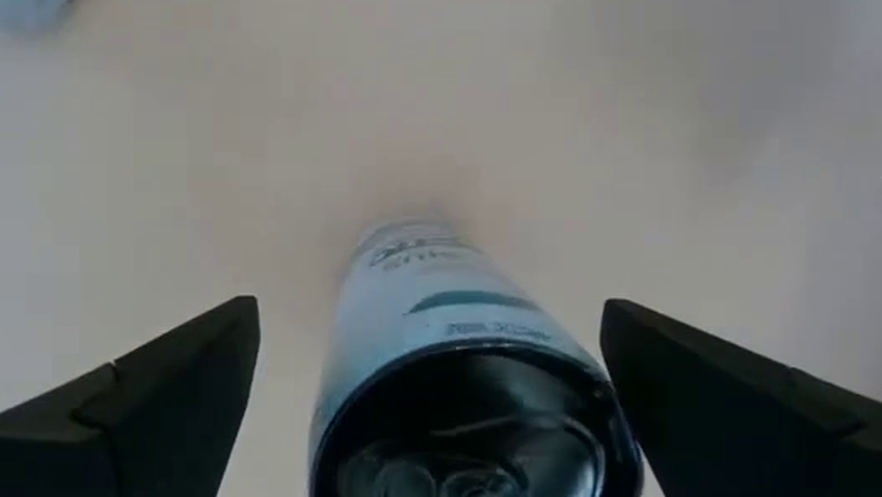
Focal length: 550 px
sideways and up-down gripper shift to the can at (470, 435) (centimeters; positive means left and up) ... -0.5, -1.1
camera range to the can at (470, 435) (centimeters) ... 9.5
